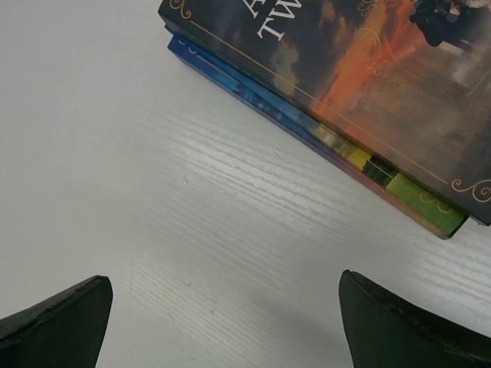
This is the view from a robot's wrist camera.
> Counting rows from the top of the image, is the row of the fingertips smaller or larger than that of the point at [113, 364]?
smaller
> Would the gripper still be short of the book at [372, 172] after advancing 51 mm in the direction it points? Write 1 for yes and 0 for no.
1
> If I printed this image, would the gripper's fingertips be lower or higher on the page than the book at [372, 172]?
lower
